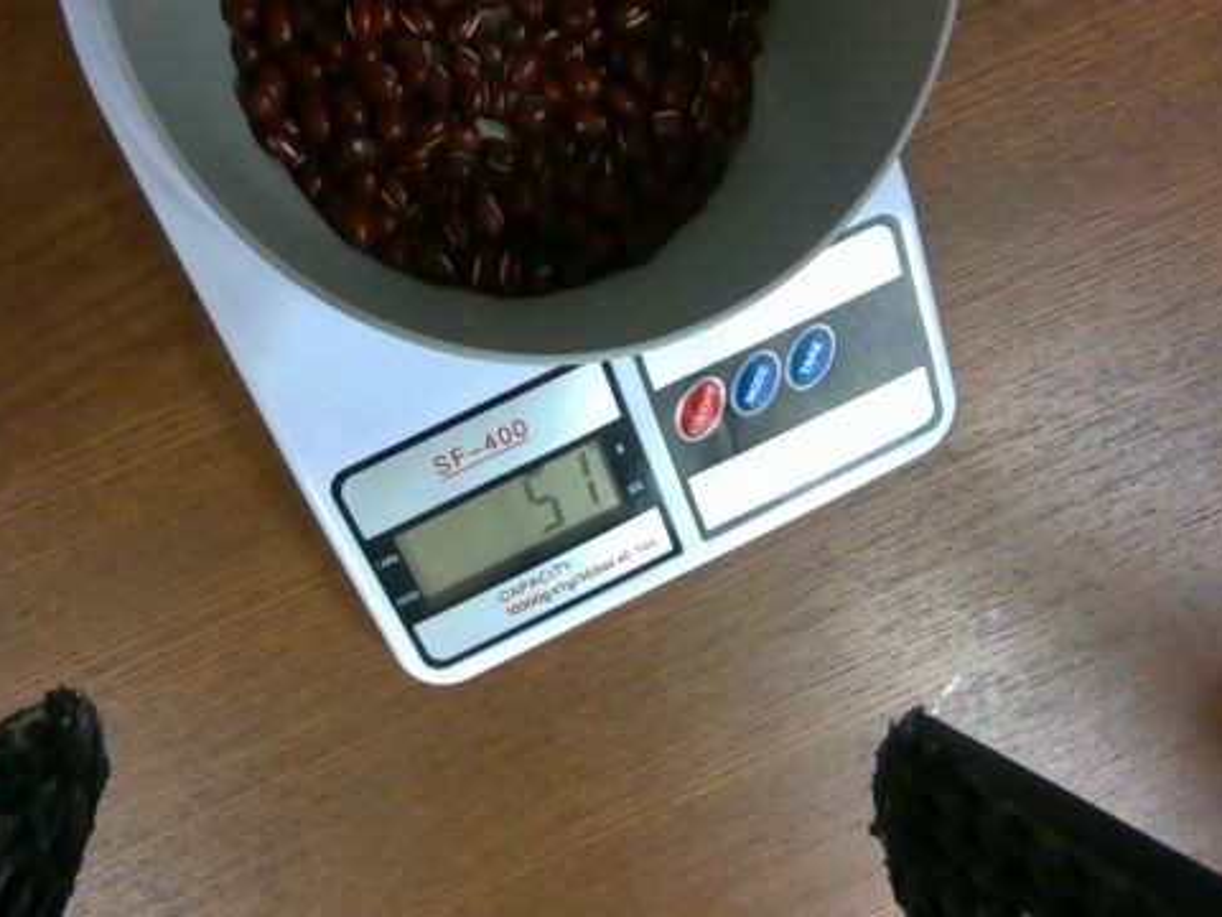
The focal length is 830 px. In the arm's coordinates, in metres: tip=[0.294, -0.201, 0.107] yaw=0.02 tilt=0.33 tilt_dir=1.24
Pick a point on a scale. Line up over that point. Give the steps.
Scale: pixel (523, 487)
Spot straight below the gripper: (451, 544)
Offset right in the picture ≈ 0.016 m
Offset up in the picture ≈ 0.014 m
Picture right, in the arm's axes = (cos(yaw), sin(yaw)) = (cos(0.02), sin(0.02)) = (1.000, 0.020)
Picture up, in the arm's axes = (-sin(yaw), cos(yaw)) = (-0.020, 1.000)
Move = offset right * picture right + offset up * picture up = 0.016 * (1.000, 0.020) + 0.014 * (-0.020, 1.000) = (0.016, 0.014) m
New position = tip + move = (0.294, -0.201) + (0.016, 0.014) = (0.310, -0.187) m
Distance to move = sqrt(0.016^2 + 0.014^2) = 0.021 m
Lined up already (within 0.02 m)? 0.021 >= 0.02, so no
